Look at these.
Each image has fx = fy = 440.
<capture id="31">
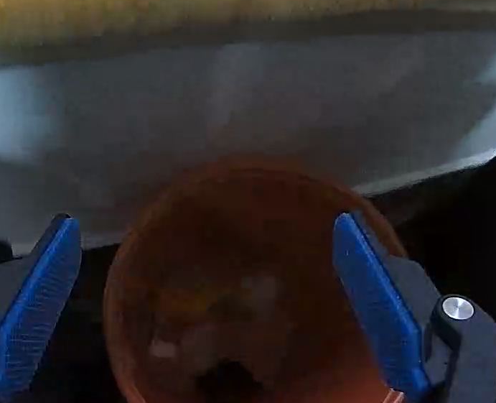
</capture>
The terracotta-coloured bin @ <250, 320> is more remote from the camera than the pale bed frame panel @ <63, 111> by 23.8 centimeters.
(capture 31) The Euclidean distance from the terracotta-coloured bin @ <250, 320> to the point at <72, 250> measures 37.6 centimeters.
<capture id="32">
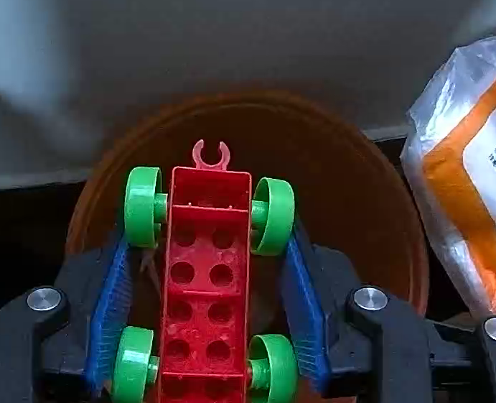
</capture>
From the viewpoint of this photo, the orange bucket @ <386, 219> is 31.7 centimeters away.
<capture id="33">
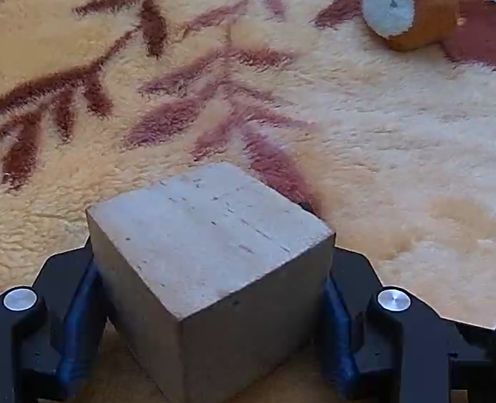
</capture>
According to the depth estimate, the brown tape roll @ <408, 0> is 19.3 centimeters from the camera.
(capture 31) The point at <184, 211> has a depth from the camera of 33.8 centimeters.
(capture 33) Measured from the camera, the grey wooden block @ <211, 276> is 7.2 centimeters away.
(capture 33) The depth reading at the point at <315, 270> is 8.4 centimeters.
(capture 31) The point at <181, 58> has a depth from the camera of 20.7 centimeters.
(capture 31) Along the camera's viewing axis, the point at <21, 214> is 34.7 centimeters out.
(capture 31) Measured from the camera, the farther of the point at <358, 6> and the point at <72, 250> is the point at <358, 6>.
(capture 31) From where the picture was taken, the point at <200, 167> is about 32.9 centimeters away.
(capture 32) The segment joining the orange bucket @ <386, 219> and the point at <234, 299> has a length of 23.7 centimeters.
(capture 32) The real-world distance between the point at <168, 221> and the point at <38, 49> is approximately 15.8 centimeters.
